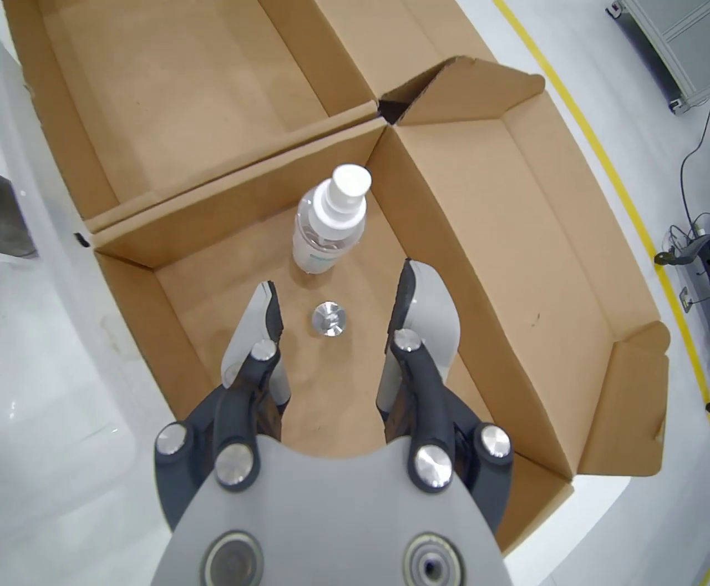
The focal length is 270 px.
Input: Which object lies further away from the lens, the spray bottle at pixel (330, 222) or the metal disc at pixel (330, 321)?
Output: The metal disc, it's more distant.
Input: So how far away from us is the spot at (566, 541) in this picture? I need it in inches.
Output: Depth: 10.5 inches.
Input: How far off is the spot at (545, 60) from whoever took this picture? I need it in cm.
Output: Roughly 129.2 centimetres.
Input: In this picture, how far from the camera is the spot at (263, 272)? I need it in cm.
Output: I'd estimate 23.0 centimetres.
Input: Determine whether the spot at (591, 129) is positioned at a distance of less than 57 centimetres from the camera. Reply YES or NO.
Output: NO
